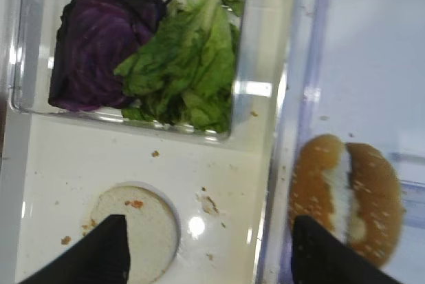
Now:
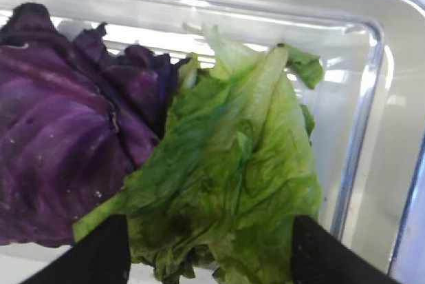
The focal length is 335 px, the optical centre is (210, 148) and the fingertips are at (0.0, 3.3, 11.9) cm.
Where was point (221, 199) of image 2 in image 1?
[187, 69]
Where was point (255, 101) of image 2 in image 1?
[204, 20]
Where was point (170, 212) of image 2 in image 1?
[161, 74]
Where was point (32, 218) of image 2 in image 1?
[93, 79]
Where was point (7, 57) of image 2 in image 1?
out of view
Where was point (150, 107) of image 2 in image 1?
[151, 22]
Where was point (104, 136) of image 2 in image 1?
[129, 34]
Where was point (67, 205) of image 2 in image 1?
[110, 70]
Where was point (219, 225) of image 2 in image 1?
[185, 79]
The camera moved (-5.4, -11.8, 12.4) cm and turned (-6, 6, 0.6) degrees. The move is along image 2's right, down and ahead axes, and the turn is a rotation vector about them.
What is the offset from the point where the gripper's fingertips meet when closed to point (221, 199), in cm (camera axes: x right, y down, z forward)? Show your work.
Same point in image 1: (187, 69)
Lens distortion: small
Without the rotation = (187, 69) rotated by (6, -6, -0.6) degrees = (149, 30)
Disparity in y = 30 - 199 = -169 px
Pixels from centre = 30 - 148 = -118 px
Depth = (focal length · move down - pixels from centre · move ahead) / disparity = (335 · (-11.8) - (-118) · 12.4) / (-169) = (-3953 - (-1463.2)) / (-169) = -2489.8 / (-169) = 14.7 cm
Right of the camera = (x - centre x) · depth / focal length = (221 - 210) · 14.7 / 335 = 0.5 cm
Down from the camera = (y - centre y) · depth / focal length = (199 - 148) · 14.7 / 335 = 2.2 cm
Offset = (right, down, depth) - fingertips = (0.5, 2.2, 14.7) - (0.0, 3.3, 11.9) = (0.5, -1.1, 2.8) cm
Between the fingers? no
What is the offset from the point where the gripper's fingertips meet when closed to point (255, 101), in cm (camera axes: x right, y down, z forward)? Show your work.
Same point in image 1: (204, 20)
Lens distortion: small
Without the rotation = (204, 20) rotated by (6, -6, -0.6) degrees = (166, -23)
Disparity in y = -23 - 101 = -124 px
Pixels from centre = -23 - 148 = -171 px
Depth = (focal length · move down - pixels from centre · move ahead) / disparity = (335 · (-11.8) - (-171) · 12.4) / (-124) = (-3953 - (-2120.4)) / (-124) = -1832.6 / (-124) = 14.8 cm
Right of the camera = (x - centre x) · depth / focal length = (255 - 210) · 14.8 / 335 = 2.0 cm
Down from the camera = (y - centre y) · depth / focal length = (101 - 148) · 14.8 / 335 = -2.1 cm
Offset = (right, down, depth) - fingertips = (2.0, -2.1, 14.8) - (0.0, 3.3, 11.9) = (2.0, -5.4, 2.9) cm
Between the fingers? no
